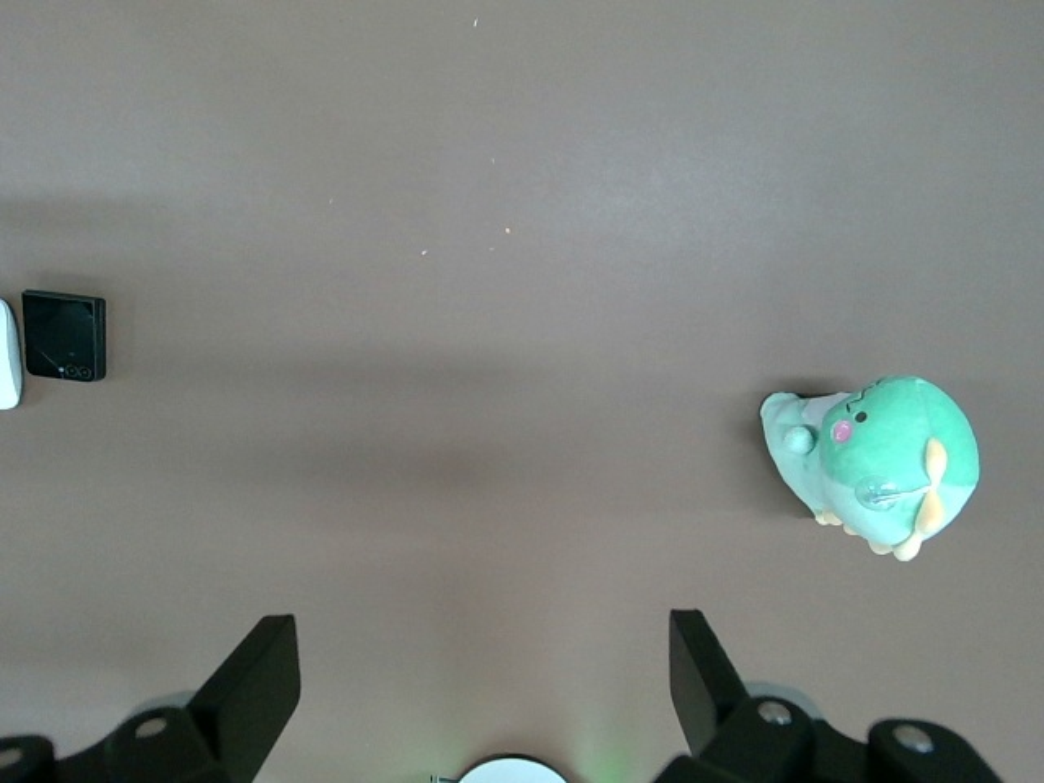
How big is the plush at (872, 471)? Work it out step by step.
Real span ≈ 15.9 cm
Opposite edges: (787, 484), (977, 457)
Span in the image = √((977 - 787)² + (484 - 457)²) = 192 px
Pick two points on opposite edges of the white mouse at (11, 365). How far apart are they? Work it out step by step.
Real span ≈ 9.6 cm
Opposite edges: (11, 312), (11, 408)
Span in the image = 408 - 312 = 96 px
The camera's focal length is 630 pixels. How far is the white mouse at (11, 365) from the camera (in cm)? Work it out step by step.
Distance = focal length · real span / span in the image = 630 · 9.6 / 96 = 63.0 cm
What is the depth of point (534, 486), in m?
0.630
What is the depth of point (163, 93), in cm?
57.4
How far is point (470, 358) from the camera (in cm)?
60.8
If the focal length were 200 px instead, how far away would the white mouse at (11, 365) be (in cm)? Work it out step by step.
Distance = focal length · real span / span in the image = 200 · 9.6 / 96 = 20.0 cm
